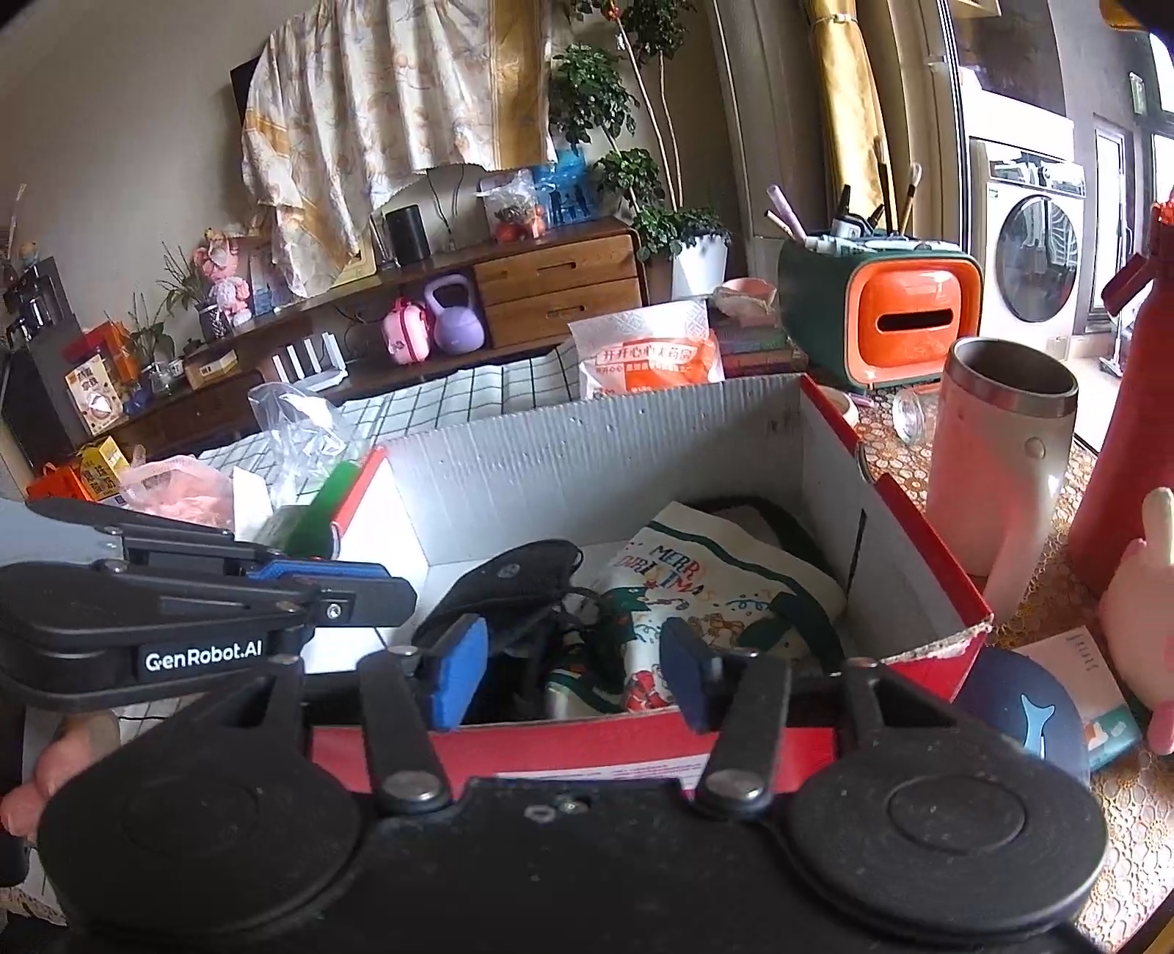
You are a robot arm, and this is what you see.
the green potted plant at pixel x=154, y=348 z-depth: 179.3 cm.
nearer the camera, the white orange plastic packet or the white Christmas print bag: The white Christmas print bag.
